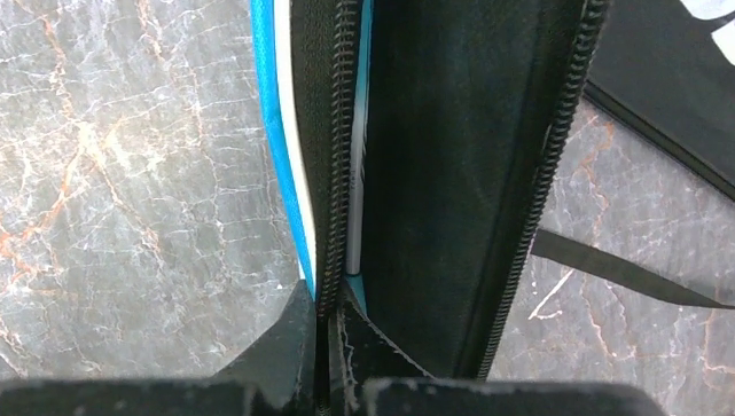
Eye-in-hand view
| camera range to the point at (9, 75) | 9.4 in. |
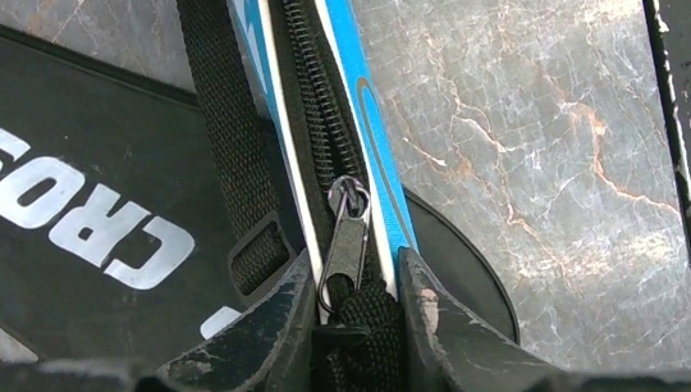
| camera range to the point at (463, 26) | 14.3 in. |
